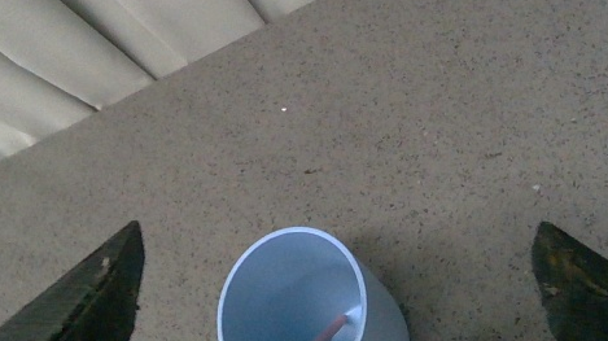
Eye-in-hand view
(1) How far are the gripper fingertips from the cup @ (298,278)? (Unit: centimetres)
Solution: 20.0 centimetres.
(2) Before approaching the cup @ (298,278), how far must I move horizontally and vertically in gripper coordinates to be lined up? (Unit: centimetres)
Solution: 0.1 centimetres left and 15.2 centimetres down.
